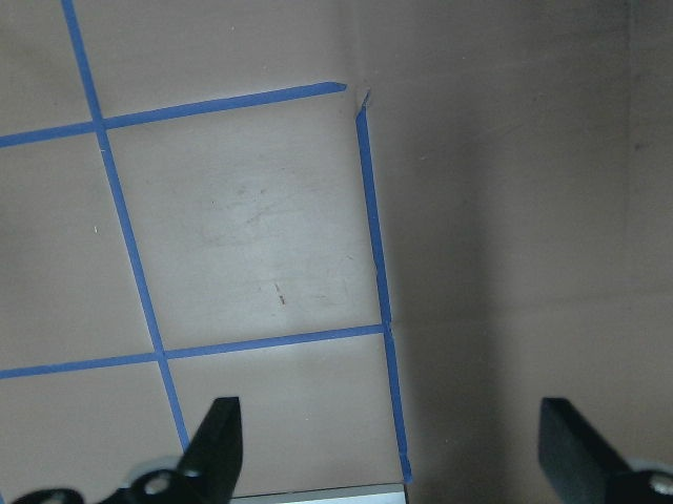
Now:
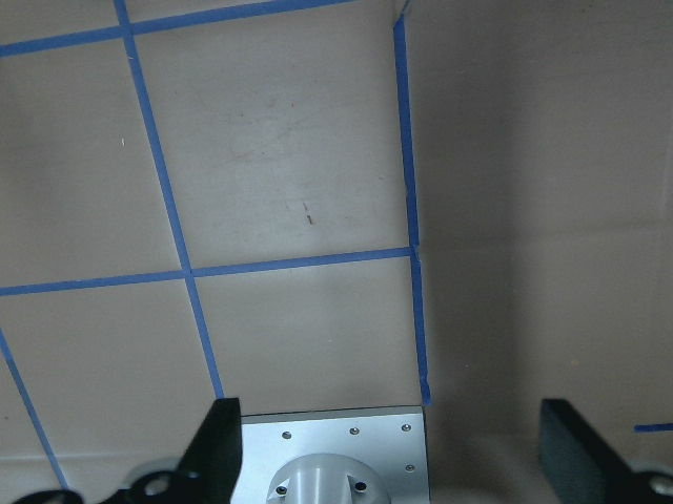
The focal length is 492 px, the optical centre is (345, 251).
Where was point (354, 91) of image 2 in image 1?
[321, 177]
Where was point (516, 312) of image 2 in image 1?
[492, 385]
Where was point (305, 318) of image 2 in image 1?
[281, 397]
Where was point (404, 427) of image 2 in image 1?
out of view
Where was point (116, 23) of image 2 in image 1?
[89, 119]
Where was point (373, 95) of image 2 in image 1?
[340, 180]
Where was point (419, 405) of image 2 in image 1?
[400, 483]
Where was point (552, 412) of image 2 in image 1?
on the gripper
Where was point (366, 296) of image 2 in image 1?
[341, 374]
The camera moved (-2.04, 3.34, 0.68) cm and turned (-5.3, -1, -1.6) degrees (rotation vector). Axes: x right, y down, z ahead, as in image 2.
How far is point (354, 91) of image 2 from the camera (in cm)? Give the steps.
In image 1: (321, 177)
Lens distortion: small
Without the rotation = (321, 177) rotated by (5.3, 1, 1.6) degrees = (332, 129)
Parallax in y = 129 − 91 = 38 px
Pixels from centre = 129 − 251 = -122 px
Depth = (focal length × move down − pixels from centre × move ahead) ÷ parallax = (492 × 3.34 − (-122) × 0.68) ÷ 38 = (1643.28 − (-82.96)) ÷ 38 = 1726.24 ÷ 38 = 45.4 cm
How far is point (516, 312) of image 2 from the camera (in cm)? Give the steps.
In image 1: (492, 385)
Lens distortion: small
Without the rotation = (492, 385) rotated by (5.3, 1, 1.6) degrees = (495, 342)
Parallax in y = 342 − 312 = 30 px
Pixels from centre = 342 − 251 = 91 px
Depth = (focal length × move down − pixels from centre × move ahead) ÷ parallax = (492 × 3.34 − 91 × 0.68) ÷ 30 = (1643.28 − 61.88) ÷ 30 = 1581.4 ÷ 30 = 52.7 cm
